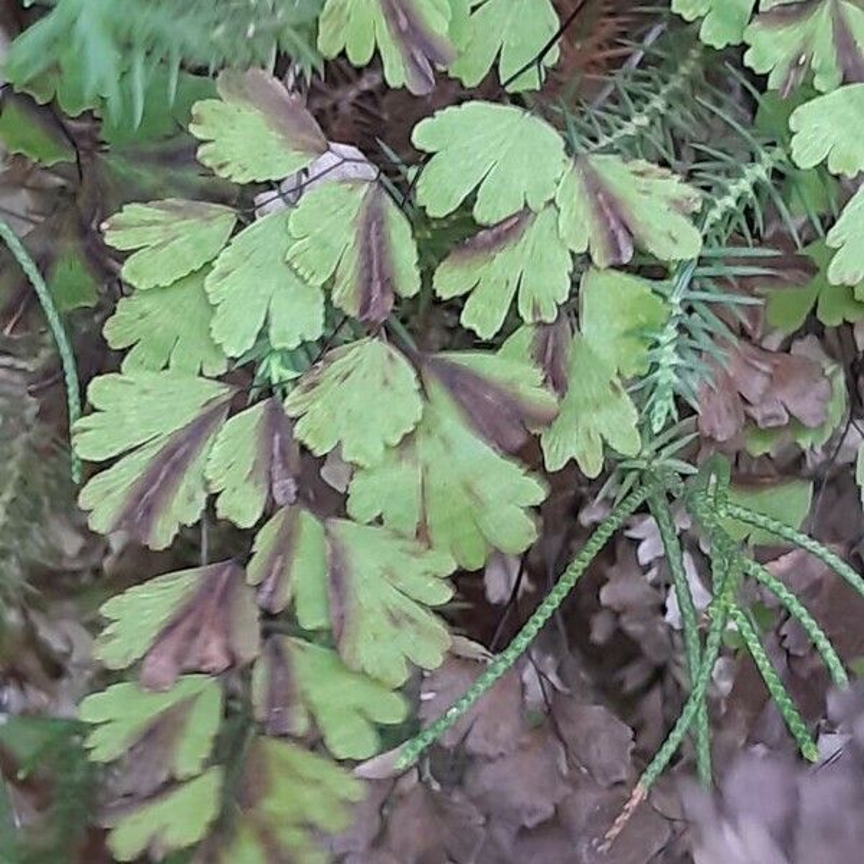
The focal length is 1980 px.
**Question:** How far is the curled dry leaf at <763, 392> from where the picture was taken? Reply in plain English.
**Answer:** It's 23.0 centimetres away.

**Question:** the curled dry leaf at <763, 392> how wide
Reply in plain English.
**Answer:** roughly 1.0 centimetres

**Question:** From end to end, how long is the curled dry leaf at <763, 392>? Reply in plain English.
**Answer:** I'd guess 1.6 centimetres.

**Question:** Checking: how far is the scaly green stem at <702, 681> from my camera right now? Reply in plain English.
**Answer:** The depth is 20.4 centimetres.

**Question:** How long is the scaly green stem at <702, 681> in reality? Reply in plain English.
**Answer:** Estimated 3.4 centimetres.

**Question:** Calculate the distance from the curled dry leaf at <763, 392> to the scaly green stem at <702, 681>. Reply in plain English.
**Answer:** 4.1 centimetres or so.

